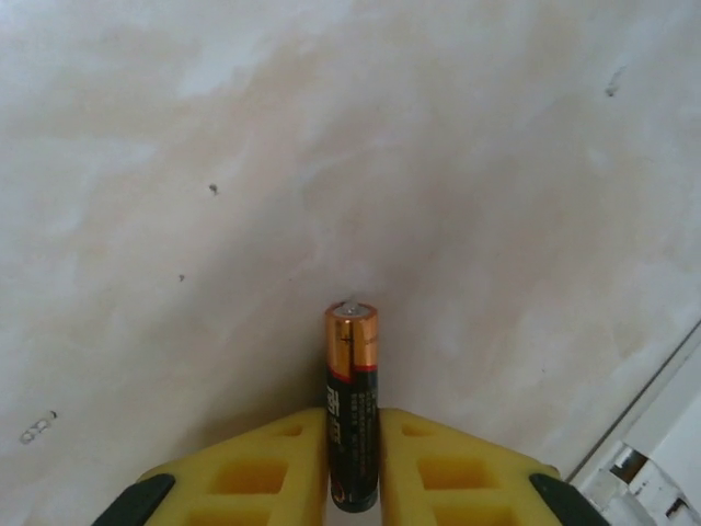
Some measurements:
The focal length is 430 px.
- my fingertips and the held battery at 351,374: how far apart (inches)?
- Estimated at 0.9 in.
